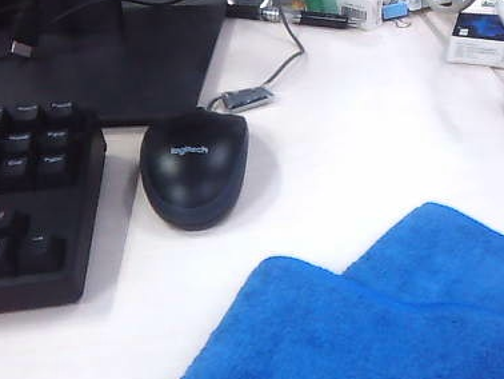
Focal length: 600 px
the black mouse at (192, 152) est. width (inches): 2.3
